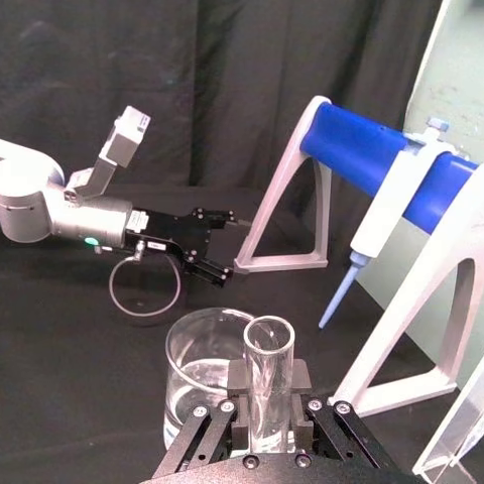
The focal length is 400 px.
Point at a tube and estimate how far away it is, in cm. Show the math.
Position in the image: (268, 333)
Endpoints: (248, 384), (290, 384)
Apparent span = 290 - 248 = 42 px
Actual span ~ 1.4 cm
Distance from the camera = focal length * actual span / apparent span = 400 * 1.4 / 42 = 13.3 cm
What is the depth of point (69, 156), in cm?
83.5
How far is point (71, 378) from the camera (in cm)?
41.1
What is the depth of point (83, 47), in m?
0.73
